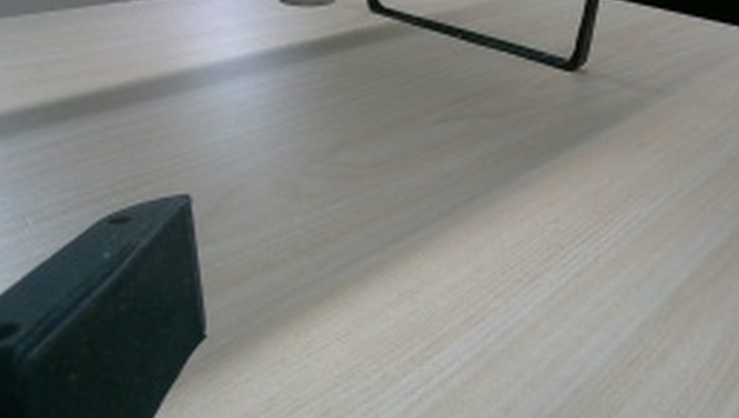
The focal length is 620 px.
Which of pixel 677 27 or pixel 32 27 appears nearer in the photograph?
pixel 32 27

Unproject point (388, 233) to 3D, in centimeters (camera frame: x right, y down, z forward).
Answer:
(0.8, 0.9, 23.9)

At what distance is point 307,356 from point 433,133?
6.34 inches

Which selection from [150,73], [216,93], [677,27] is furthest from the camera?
[677,27]

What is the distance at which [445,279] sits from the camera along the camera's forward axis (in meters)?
0.215

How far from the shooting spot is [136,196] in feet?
0.862

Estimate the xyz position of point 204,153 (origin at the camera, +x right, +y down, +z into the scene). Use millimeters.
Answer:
(-75, -26, 295)

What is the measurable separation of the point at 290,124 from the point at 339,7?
0.798ft

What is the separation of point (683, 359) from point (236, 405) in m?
0.130

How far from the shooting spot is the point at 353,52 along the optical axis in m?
0.423

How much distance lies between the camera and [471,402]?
17.0 centimetres

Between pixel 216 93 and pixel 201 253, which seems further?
pixel 216 93

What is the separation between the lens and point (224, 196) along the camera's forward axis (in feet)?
0.860

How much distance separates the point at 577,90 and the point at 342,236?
208mm

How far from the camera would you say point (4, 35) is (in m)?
0.443

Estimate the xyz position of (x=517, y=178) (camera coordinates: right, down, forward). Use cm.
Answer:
(6.7, -1.4, 27.5)

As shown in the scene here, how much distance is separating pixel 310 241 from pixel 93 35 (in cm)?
30.3

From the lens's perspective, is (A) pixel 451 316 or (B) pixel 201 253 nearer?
(A) pixel 451 316

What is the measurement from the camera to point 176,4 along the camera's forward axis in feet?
1.735

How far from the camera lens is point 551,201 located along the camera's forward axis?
0.259m

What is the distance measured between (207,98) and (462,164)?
152mm

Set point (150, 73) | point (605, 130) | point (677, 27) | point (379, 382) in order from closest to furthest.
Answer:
point (379, 382), point (605, 130), point (150, 73), point (677, 27)

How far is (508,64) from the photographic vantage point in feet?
1.341
